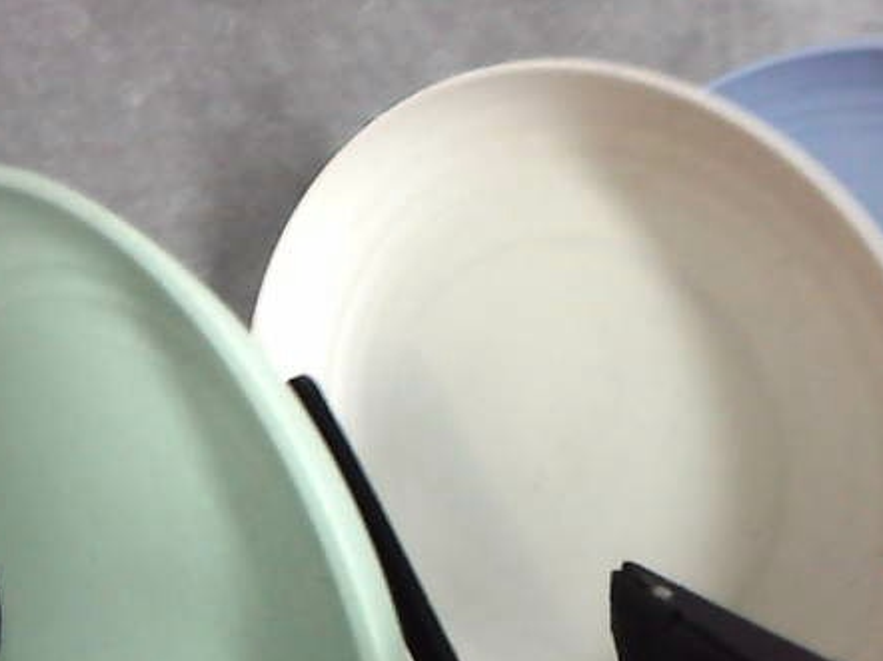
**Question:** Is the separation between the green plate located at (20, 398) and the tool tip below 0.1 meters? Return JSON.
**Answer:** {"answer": true}

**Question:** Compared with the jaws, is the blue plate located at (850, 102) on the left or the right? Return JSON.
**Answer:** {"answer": "right"}

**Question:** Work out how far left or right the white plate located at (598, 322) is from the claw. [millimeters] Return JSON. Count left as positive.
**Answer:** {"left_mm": -74}

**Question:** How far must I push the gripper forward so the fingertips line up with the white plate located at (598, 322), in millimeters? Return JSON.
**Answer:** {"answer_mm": 112}

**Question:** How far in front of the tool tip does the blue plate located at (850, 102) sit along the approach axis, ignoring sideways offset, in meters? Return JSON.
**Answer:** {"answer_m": 0.215}

